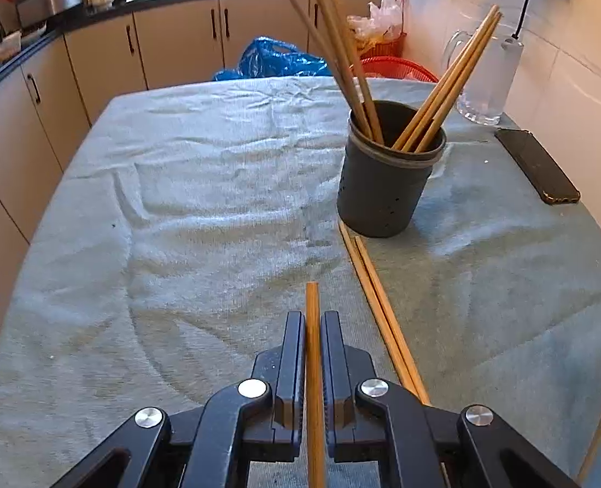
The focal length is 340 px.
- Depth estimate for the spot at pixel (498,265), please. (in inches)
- Somewhere near 11.3 in.
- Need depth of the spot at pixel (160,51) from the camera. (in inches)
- 46.2 in.
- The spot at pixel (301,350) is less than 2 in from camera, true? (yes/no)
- no
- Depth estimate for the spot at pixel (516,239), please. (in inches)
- Its depth is about 12.2 in.
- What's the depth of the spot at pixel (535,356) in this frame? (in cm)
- That's 22.5 cm.
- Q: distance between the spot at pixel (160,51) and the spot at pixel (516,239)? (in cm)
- About 145.3 cm.
